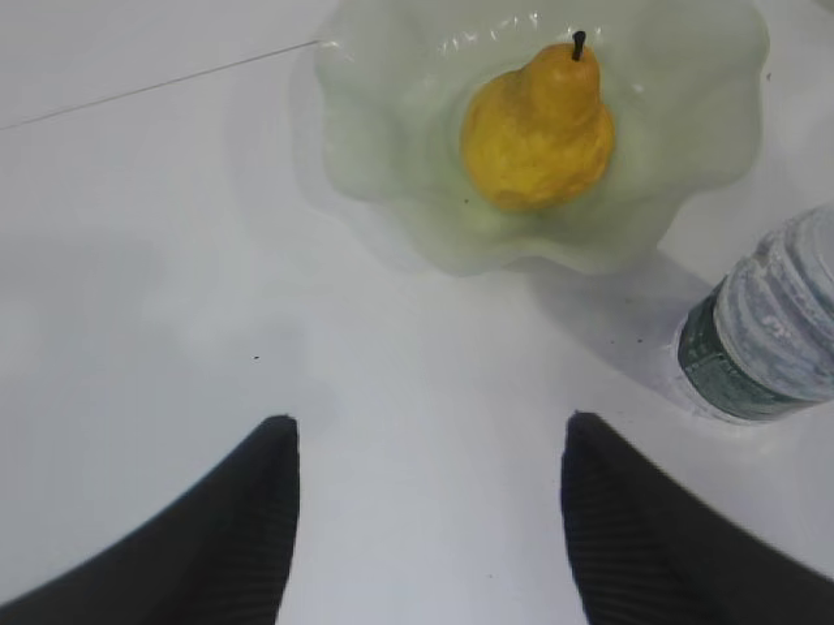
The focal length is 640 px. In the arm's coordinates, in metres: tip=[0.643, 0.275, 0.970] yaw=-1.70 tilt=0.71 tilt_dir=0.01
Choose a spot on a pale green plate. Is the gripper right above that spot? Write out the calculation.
Pale green plate: at (400, 64)
Where the gripper would land: (469, 492)
Error right in the image ~ -0.034 m
Error up in the image ~ 0.231 m
Image right, in the arm's axes = (cos(yaw), sin(yaw)) = (cos(-1.70), sin(-1.70)) = (-0.129, -0.992)
Image up, in the arm's axes = (-sin(yaw), cos(yaw)) = (0.992, -0.129)
Move = error right * image right + error up * image up = -0.034 * (-0.129, -0.992) + 0.231 * (0.992, -0.129) = (0.234, 0.004) m
Goal = tip + move = (0.643, 0.275) + (0.234, 0.004) = (0.877, 0.279) m
Length of the move = sqrt(0.234**2 + 0.004**2) = 0.234 m
Lined up (within 0.02 m)? 0.234 >= 0.02, so no
